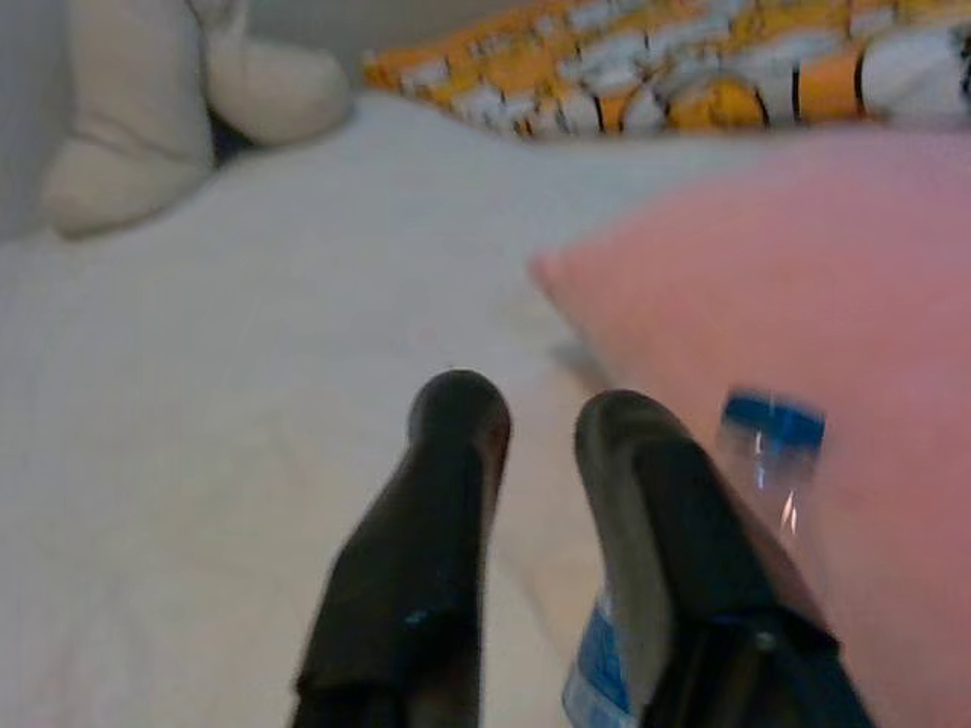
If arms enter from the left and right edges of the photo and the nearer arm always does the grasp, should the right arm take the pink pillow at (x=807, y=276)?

yes

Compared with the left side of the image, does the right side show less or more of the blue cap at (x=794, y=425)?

more

